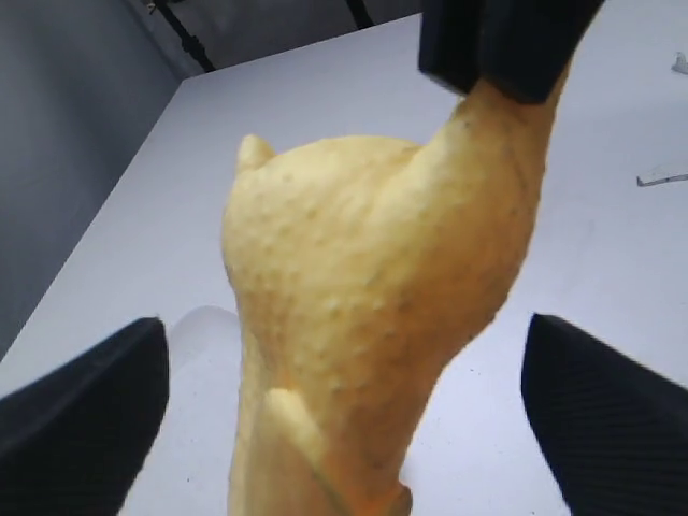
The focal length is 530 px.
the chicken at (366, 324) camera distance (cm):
8.8
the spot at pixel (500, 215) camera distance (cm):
8.9
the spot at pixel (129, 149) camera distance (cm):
89.4
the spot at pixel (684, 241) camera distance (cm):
35.2
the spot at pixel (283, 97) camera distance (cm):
69.1
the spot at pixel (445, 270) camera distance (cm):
8.7
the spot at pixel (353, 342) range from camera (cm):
8.8
